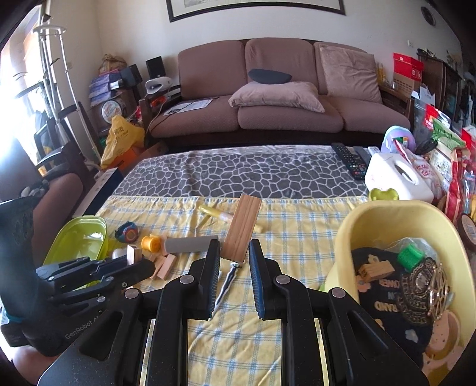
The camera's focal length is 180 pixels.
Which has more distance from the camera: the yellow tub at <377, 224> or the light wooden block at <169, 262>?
The light wooden block, I'd say.

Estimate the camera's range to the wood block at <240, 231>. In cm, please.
About 12.7 cm from the camera.

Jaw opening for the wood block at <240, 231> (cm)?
Close to 1.6 cm.

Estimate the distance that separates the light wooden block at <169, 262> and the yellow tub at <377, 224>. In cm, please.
Just about 33.2 cm.

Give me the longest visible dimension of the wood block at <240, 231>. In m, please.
It measures roughly 0.050 m.

